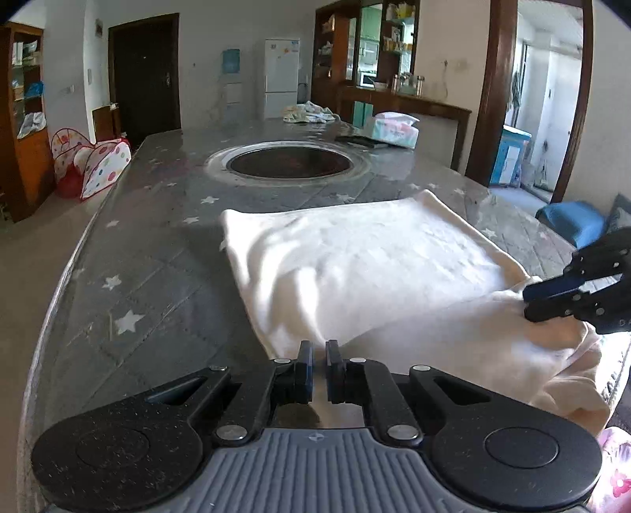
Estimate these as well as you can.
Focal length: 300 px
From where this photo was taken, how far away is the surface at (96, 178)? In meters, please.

The surface at (96, 178) is at a depth of 2.08 meters.

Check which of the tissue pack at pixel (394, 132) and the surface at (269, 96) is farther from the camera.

As for the tissue pack at pixel (394, 132) and the surface at (269, 96), the farther away is the surface at (269, 96).

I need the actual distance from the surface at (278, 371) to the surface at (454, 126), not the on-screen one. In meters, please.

Going straight from the surface at (278, 371) to the surface at (454, 126) covers 2.64 meters.

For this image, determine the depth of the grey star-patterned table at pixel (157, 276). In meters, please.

From the viewpoint of this photo, the grey star-patterned table at pixel (157, 276) is 0.24 meters away.

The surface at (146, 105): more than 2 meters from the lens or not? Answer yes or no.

yes

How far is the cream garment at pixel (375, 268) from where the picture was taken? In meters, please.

Relative to the camera, the cream garment at pixel (375, 268) sits at a depth of 0.26 meters.

